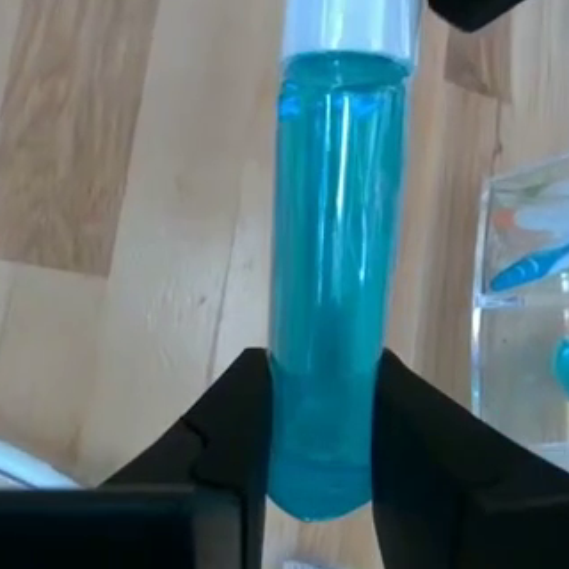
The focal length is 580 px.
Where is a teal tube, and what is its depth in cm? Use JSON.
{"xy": [336, 256], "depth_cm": 8.8}
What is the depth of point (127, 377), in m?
0.207
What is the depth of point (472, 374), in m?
0.258
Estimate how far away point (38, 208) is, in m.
0.200
